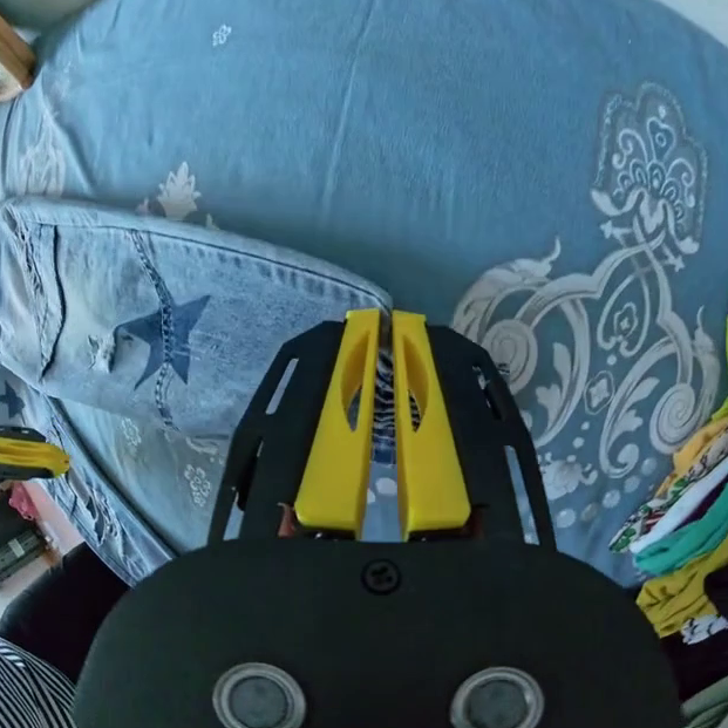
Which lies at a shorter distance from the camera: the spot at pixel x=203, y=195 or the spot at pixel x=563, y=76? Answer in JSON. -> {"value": "spot at pixel x=563, y=76"}
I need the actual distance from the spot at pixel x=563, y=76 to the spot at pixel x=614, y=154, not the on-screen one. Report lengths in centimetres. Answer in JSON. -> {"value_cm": 6.6}
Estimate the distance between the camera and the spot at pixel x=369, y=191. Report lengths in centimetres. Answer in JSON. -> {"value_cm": 19.9}
